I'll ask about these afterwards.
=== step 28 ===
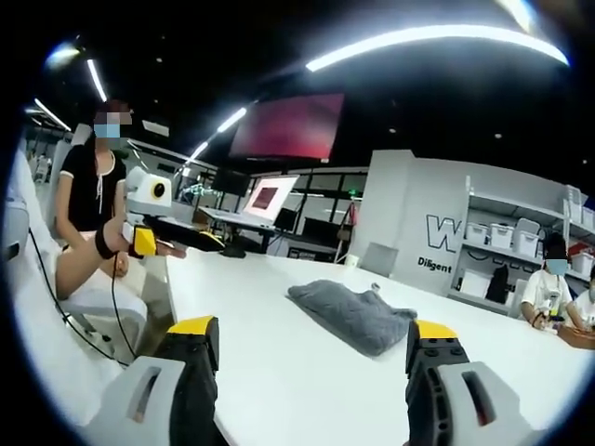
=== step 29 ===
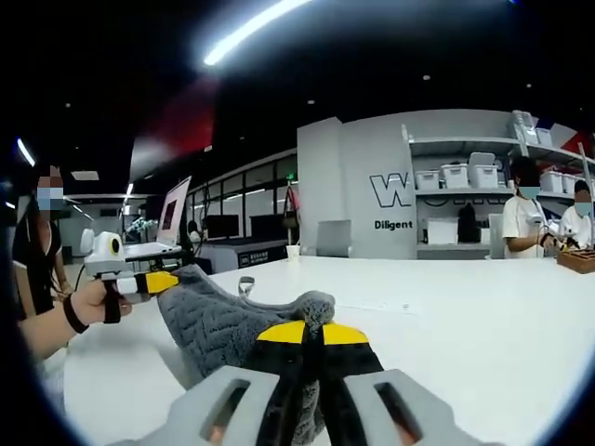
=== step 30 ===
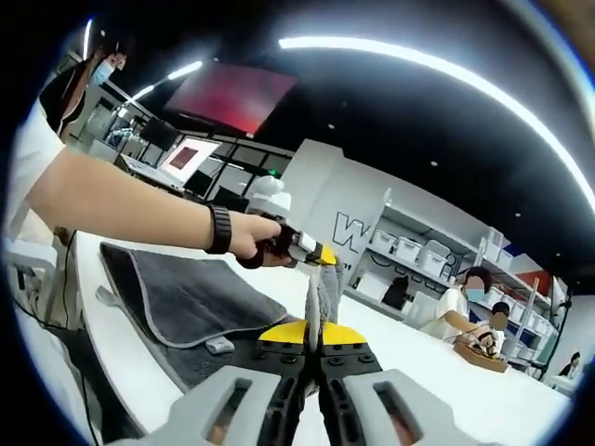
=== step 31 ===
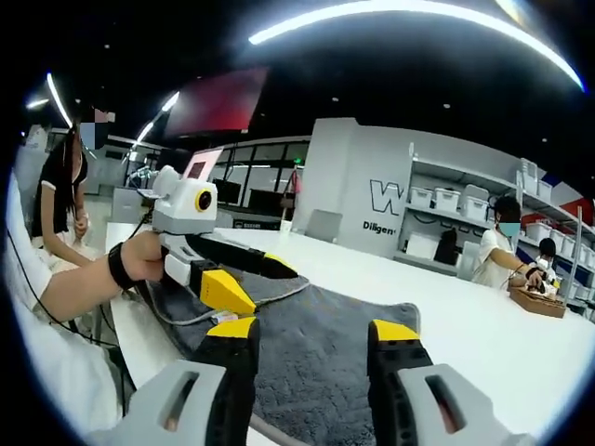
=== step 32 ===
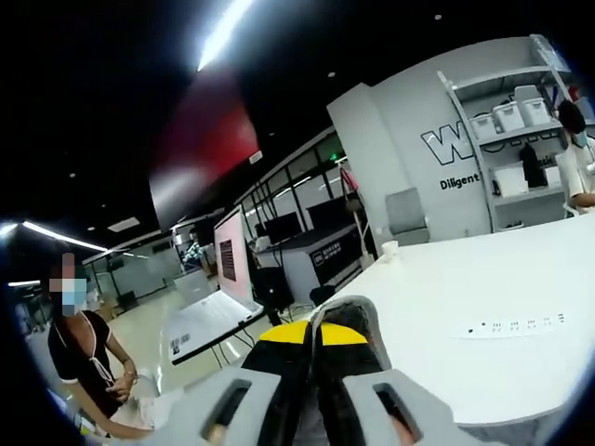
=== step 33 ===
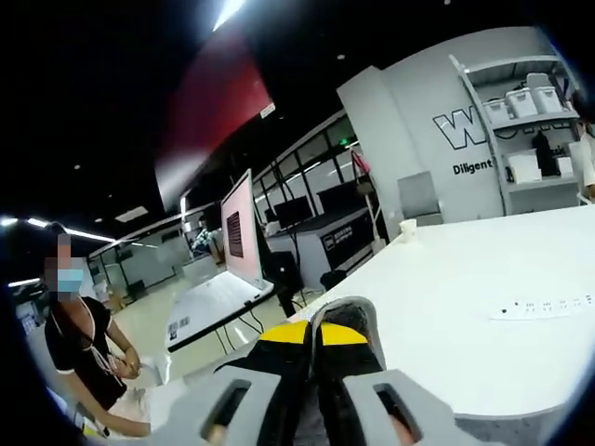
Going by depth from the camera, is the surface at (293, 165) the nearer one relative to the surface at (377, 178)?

no

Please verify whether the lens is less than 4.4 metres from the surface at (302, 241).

yes

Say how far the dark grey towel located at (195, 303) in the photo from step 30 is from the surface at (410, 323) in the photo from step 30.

approximately 1.81 metres

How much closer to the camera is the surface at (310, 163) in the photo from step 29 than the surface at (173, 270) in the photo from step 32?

1.57 metres

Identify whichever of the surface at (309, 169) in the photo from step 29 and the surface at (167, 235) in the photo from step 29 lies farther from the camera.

the surface at (309, 169) in the photo from step 29

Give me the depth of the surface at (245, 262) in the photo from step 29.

approximately 2.29 metres

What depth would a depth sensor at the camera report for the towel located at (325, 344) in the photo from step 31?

approximately 0.22 metres

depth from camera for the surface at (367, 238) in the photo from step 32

approximately 2.72 metres

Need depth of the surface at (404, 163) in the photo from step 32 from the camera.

approximately 2.19 metres

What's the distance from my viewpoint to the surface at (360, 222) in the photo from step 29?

approximately 2.72 metres

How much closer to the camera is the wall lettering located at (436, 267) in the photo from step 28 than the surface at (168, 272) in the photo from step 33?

2.04 metres

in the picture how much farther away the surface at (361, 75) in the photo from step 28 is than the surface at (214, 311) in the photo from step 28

approximately 1.44 metres

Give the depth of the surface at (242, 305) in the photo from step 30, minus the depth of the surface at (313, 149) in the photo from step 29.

-2.44 metres

